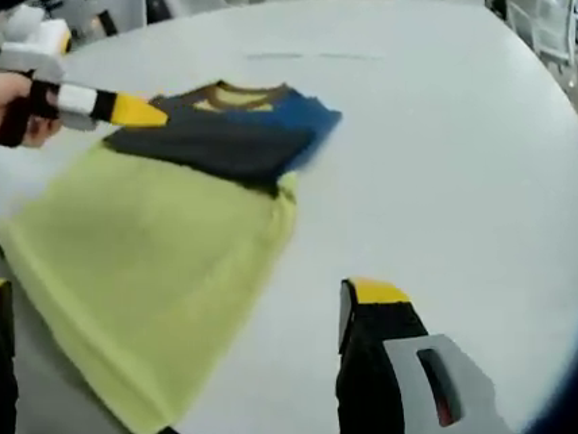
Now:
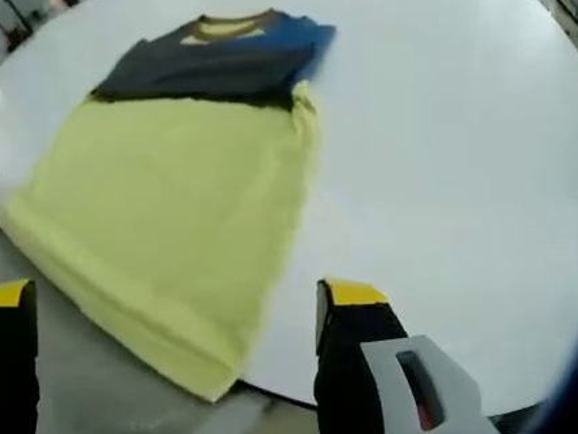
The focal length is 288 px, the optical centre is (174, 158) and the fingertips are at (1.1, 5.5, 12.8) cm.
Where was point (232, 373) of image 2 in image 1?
[164, 420]
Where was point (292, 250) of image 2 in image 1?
[242, 328]
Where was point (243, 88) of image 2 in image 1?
[237, 167]
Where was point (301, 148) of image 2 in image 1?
[272, 237]
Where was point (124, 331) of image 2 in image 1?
[83, 362]
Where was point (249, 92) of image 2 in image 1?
[241, 173]
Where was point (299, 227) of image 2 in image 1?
[253, 309]
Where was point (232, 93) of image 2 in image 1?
[226, 171]
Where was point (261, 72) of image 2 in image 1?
[257, 154]
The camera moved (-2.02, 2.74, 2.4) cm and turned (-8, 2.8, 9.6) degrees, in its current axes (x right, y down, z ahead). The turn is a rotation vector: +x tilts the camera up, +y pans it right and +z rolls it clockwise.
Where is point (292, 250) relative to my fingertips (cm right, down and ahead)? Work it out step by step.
Match in image 1: (242, 328)
Lens distortion: significant, but it mostly cancels in the depth
With the camera's turn undone = (242, 328) rotated by (8, -2.8, -9.6) degrees = (245, 265)
Parallax in x = 245 − 292 = -47 px
Pixels from centre = 245 − 174 = 71 px
Depth = (focal length × move right − pixels from centre × move ahead) ÷ parallax = (288 × (-2.02) − 71 × 2.4) ÷ (-47) = (-581.76 − 170.4) ÷ (-47) = -752.16 ÷ (-47) = 16.0 cm
Right of the camera ≈ 7.2 cm
Down from the camera ≈ 5.6 cm
Offset = (right, down, depth) − fingertips = (7.2, 5.6, 16.0) − (1.1, 5.5, 12.8) = (6.1, 0.1, 3.2) cm
Would closing now pinch that exact spot? no
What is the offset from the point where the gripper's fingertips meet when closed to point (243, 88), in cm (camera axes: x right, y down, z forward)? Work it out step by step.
Match in image 1: (237, 167)
Lens distortion: too large to triangulate
Depth by eye ≈ 27.3 cm
Right of the camera ≈ 6.8 cm
Down from the camera ≈ -7.0 cm
Offset = (right, down, depth) − fingertips = (6.8, -7.0, 27.3) − (1.1, 5.5, 12.8) = (5.7, -12.5, 14.5) cm
Would closing now pinch that exact spot? no
